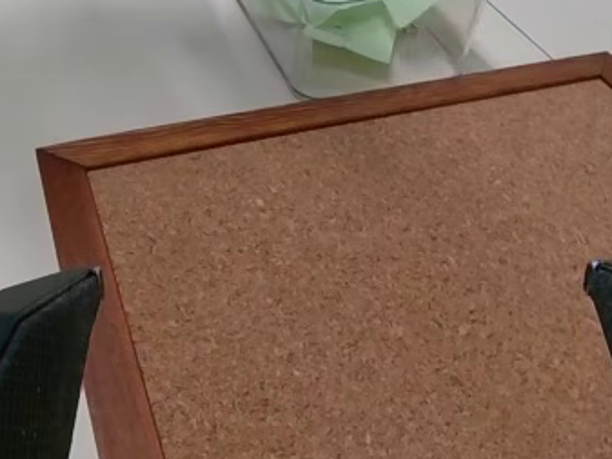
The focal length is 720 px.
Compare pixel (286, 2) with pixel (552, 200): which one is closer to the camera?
pixel (552, 200)
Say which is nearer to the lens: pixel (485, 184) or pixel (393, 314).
pixel (393, 314)
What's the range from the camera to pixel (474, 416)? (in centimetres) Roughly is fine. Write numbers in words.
twenty-two centimetres
